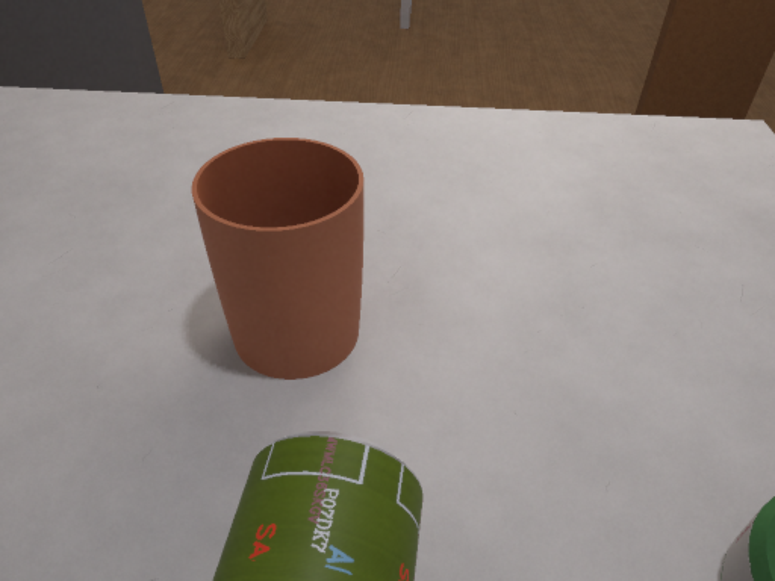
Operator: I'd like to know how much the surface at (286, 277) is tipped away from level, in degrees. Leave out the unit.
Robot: 89
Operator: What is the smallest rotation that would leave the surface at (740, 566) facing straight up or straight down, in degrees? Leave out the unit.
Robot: 90
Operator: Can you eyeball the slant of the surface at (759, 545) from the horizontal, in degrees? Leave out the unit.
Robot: 44
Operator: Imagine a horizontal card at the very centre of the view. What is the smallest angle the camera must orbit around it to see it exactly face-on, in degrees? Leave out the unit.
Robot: 47
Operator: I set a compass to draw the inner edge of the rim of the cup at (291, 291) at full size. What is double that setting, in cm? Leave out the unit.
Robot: 7.1
